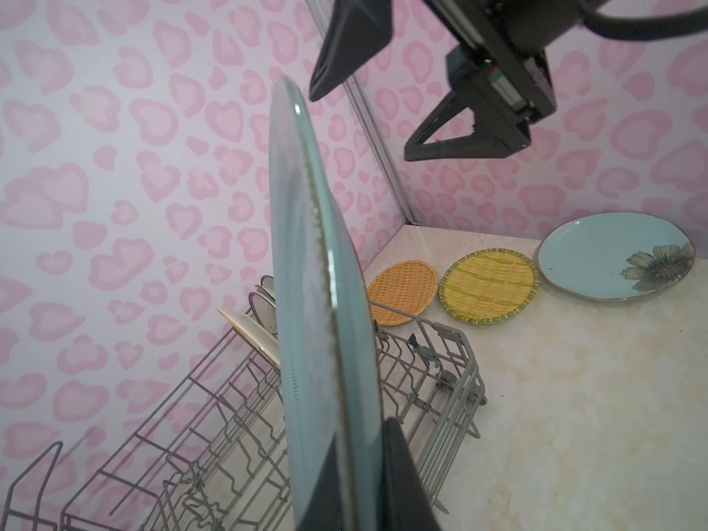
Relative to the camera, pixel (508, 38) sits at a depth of 123 millimetres.
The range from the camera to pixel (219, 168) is 606 millimetres.
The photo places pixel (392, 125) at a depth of 750 millimetres.
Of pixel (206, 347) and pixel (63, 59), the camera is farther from pixel (206, 347).
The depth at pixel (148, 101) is 529 millimetres.
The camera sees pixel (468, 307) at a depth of 550 millimetres.
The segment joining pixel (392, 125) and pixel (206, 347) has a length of 650 millimetres.
